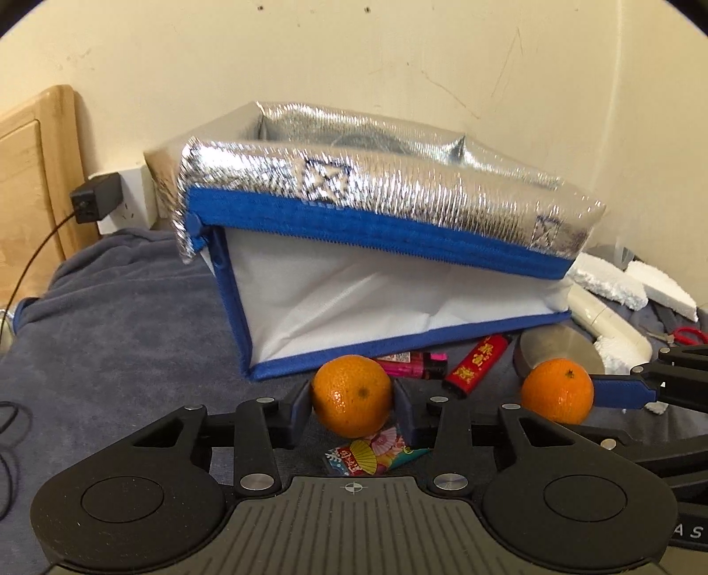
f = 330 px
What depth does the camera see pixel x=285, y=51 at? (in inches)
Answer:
11.4
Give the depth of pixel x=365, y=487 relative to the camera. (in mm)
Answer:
60
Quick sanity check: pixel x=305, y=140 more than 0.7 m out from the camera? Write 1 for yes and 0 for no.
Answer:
0
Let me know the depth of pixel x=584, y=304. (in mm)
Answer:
260
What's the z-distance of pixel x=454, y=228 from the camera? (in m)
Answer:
0.152
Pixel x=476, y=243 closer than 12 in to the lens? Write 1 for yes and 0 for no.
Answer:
1
